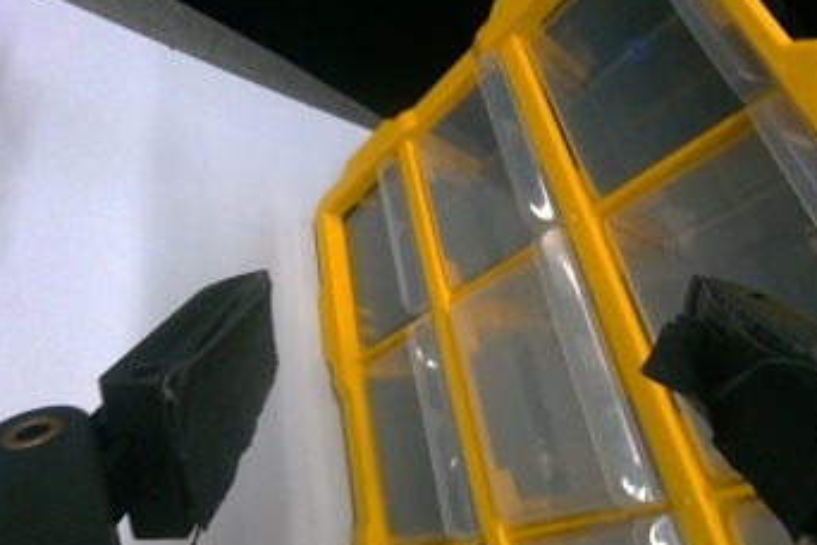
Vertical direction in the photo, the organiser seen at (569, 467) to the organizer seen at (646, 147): up.
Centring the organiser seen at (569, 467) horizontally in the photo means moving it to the left.
